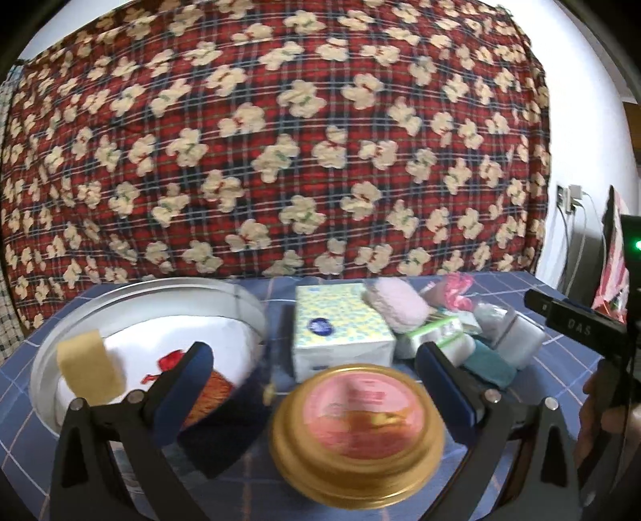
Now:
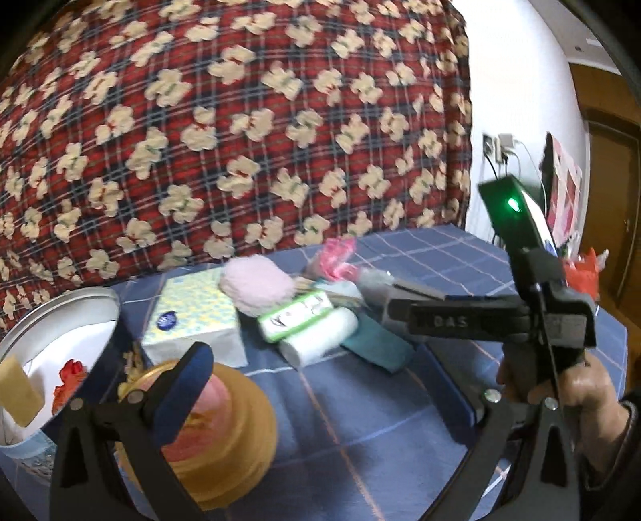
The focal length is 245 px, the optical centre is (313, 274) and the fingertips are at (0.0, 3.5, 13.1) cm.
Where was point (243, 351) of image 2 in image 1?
[389, 363]
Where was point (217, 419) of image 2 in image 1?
[411, 419]
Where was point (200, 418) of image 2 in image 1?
[395, 417]
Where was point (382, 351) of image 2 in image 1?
[495, 372]
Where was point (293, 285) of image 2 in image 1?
[427, 310]
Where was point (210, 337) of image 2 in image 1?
[371, 347]
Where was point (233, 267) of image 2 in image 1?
[386, 286]
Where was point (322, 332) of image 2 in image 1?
[453, 352]
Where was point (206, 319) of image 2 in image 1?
[365, 330]
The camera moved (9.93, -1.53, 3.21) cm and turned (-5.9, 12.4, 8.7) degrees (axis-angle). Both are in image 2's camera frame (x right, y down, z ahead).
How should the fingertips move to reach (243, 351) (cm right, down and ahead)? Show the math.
In image 1: (389, 363)
Lens distortion: too large to triangulate
Depth ≈ 20.9 cm
Right of the camera ≈ -6.4 cm
Down from the camera ≈ 7.0 cm
From the fingertips = (right, down, depth) − fingertips = (-6.4, 7.0, 20.9) − (0.0, 3.5, 13.1) = (-6.4, 3.5, 7.8) cm
If I closed now, would that point be between the fingertips? no
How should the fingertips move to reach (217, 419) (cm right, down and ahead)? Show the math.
In image 1: (411, 419)
Lens distortion: too large to triangulate
Depth ≈ 11.4 cm
Right of the camera ≈ -5.5 cm
Down from the camera ≈ 8.3 cm
From the fingertips = (right, down, depth) − fingertips = (-5.5, 8.3, 11.4) − (0.0, 3.5, 13.1) = (-5.5, 4.8, -1.7) cm
If I closed now, would that point be between the fingertips? no
